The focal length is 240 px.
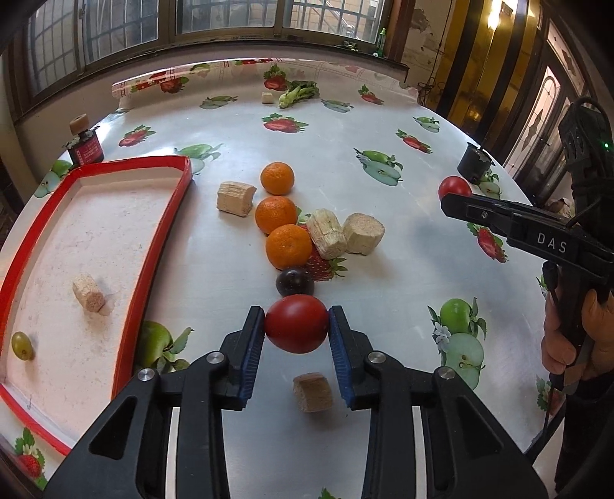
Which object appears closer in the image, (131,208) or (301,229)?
(301,229)

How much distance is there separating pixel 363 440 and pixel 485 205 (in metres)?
0.18

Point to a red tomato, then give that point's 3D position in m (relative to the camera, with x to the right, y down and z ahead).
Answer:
(296, 328), at (0.001, 0.035, 0.105)

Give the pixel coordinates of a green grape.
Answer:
(22, 345)

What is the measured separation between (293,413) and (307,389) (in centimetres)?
2.7

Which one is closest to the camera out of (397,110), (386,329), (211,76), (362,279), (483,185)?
(386,329)

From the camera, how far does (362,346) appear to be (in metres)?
0.08

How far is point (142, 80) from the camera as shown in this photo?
0.34 metres

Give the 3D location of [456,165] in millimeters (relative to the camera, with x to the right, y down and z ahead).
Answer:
(329, -176, 377)

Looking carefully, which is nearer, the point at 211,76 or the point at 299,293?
the point at 299,293

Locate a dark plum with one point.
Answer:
[294,281]

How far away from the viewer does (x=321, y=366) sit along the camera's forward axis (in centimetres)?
14.8

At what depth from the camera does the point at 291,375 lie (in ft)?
0.47

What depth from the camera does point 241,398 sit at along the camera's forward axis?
62 mm

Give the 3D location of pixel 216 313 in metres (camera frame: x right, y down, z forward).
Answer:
(-0.058, 0.045, 0.162)

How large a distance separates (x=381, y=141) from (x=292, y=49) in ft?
3.41

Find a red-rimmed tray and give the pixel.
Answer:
[158, 244]

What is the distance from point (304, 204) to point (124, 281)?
0.19 m

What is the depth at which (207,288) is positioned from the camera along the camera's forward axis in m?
0.17

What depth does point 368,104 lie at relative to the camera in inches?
20.22

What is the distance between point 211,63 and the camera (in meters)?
0.38
